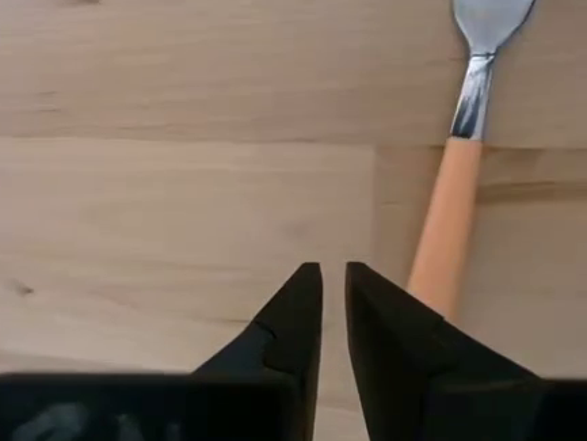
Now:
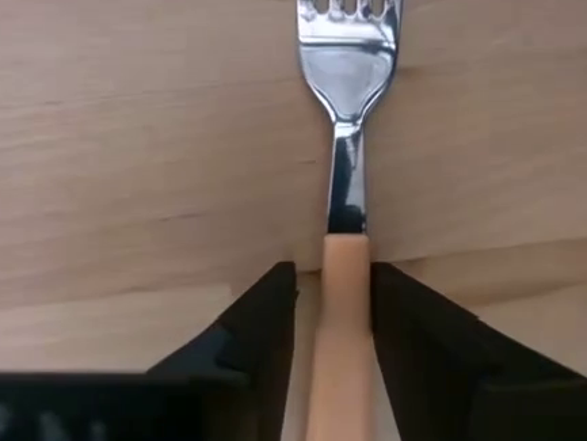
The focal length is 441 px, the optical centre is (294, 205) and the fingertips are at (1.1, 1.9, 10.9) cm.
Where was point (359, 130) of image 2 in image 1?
[491, 61]
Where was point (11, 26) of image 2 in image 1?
out of view
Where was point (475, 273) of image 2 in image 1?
[584, 171]
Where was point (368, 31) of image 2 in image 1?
out of view
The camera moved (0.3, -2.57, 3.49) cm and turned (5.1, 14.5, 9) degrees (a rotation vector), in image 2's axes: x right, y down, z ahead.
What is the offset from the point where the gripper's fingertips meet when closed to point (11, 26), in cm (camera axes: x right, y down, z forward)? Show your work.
Same point in image 1: out of view, so can't triangulate
Depth by eye ≈ 9.6 cm
Right of the camera = (x - centre x) × depth / focal length = (11 - 294) × 9.6 / 441 = -6.2 cm
Down from the camera = (y - centre y) × depth / focal length = (26 - 205) × 9.6 / 441 = -3.9 cm
From the fingertips = (right, down, depth) - fingertips = (-6.2, -3.9, 9.6) - (1.1, 1.9, 10.9) = (-7.3, -5.8, -1.3) cm
Between the fingers? no
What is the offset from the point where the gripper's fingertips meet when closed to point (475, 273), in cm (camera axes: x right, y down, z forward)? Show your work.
Same point in image 1: (584, 171)
Lens distortion: small
Without the rotation = (584, 171) rotated by (-5.1, -14.5, -9) degrees = (439, 181)
Disparity in y = 181 - 273 = -92 px
Pixels from centre = 181 - 205 = -24 px
Depth = (focal length × move down - pixels from centre × move ahead) / disparity = (441 × (-2.57) - (-24) × 3.49) / (-92) = (-1133.37 - (-83.76)) / (-92) = -1049.61 / (-92) = 11.4 cm
Right of the camera = (x - centre x) × depth / focal length = (475 - 294) × 11.4 / 441 = 4.7 cm
Down from the camera = (y - centre y) × depth / focal length = (273 - 205) × 11.4 / 441 = 1.8 cm
From the fingertips = (right, down, depth) - fingertips = (4.7, 1.8, 11.4) - (1.1, 1.9, 10.9) = (3.6, -0.1, 0.5) cm
Between the fingers? maybe
